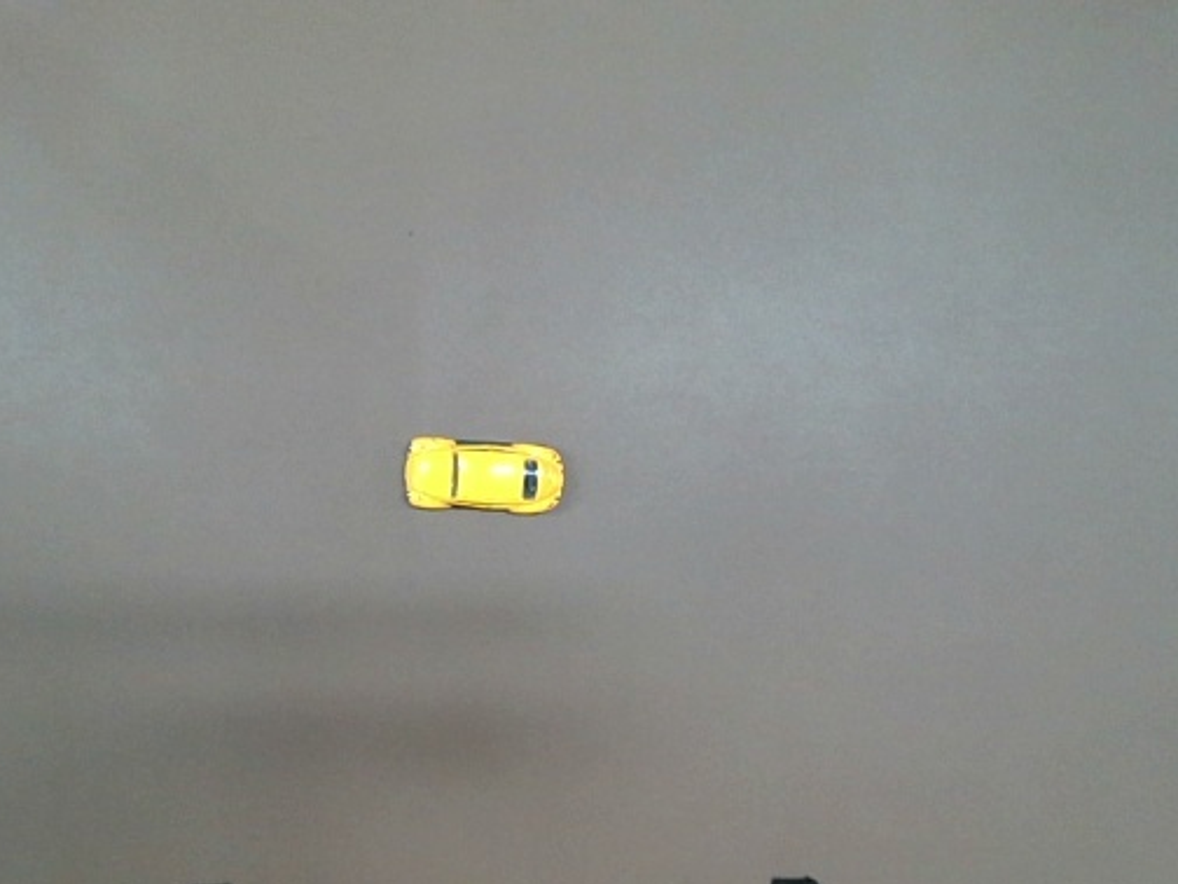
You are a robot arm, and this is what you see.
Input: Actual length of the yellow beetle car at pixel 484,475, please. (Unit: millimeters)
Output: About 106 mm, I think.
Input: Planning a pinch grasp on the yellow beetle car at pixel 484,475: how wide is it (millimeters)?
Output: It's about 44 mm across.
